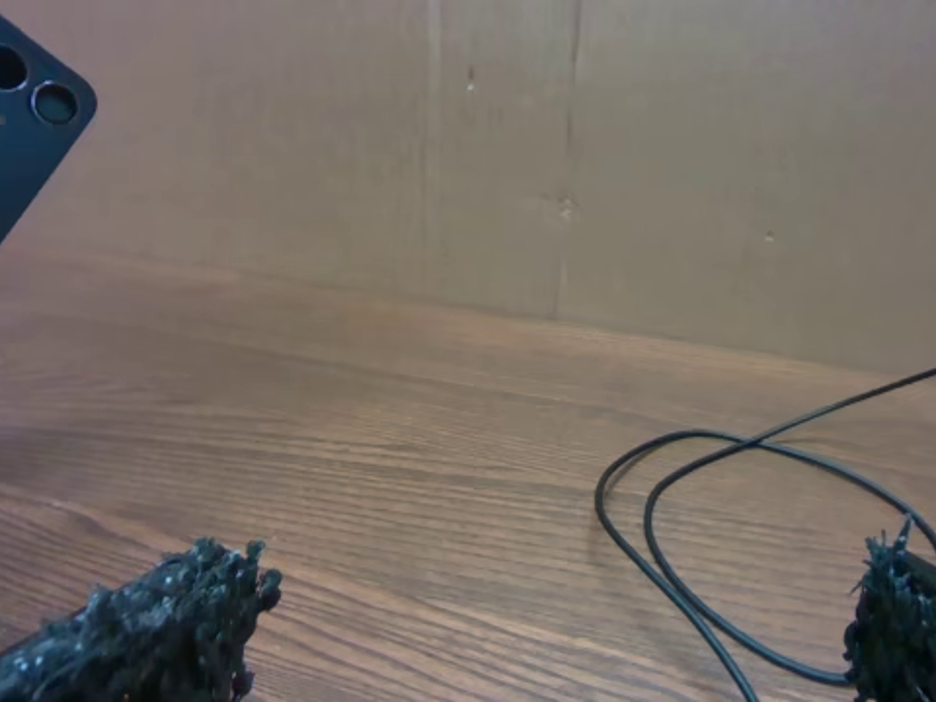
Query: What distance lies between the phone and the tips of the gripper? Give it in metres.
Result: 0.231
